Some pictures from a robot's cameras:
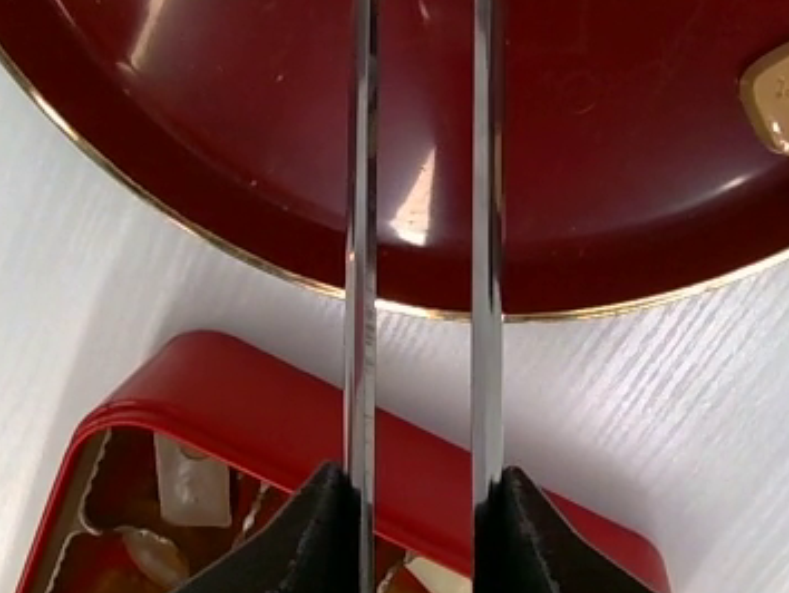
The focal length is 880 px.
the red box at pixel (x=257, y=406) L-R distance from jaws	Left by 47 millimetres.
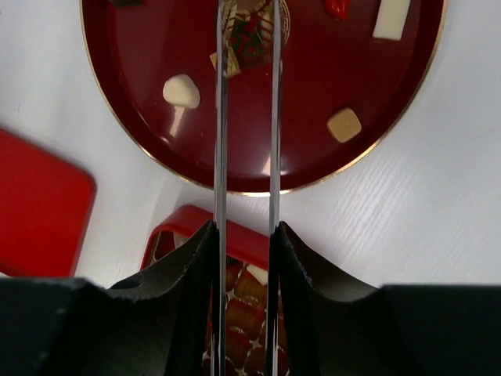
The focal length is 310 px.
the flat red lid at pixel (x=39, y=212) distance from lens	369 millimetres.
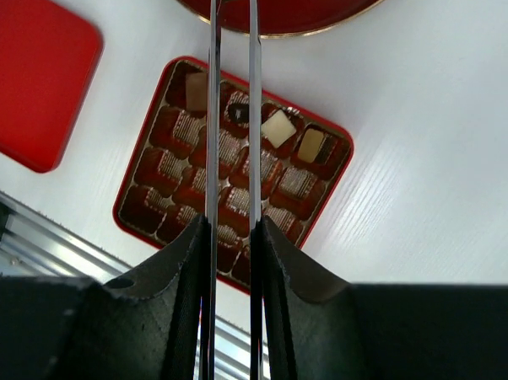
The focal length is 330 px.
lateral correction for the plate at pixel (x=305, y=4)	Right by 64 millimetres.
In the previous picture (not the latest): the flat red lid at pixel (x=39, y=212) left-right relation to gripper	Left.
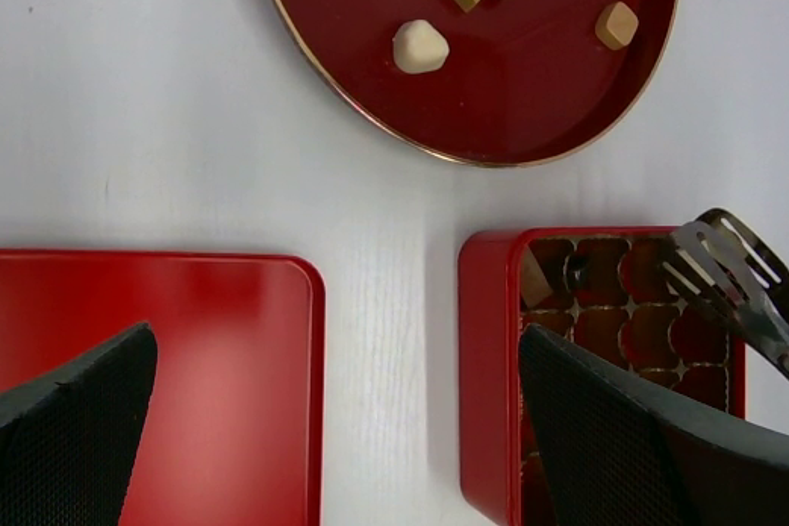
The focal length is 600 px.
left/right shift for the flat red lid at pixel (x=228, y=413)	Left by 63 millimetres.
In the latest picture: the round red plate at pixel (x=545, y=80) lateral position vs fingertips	Right by 135 millimetres.
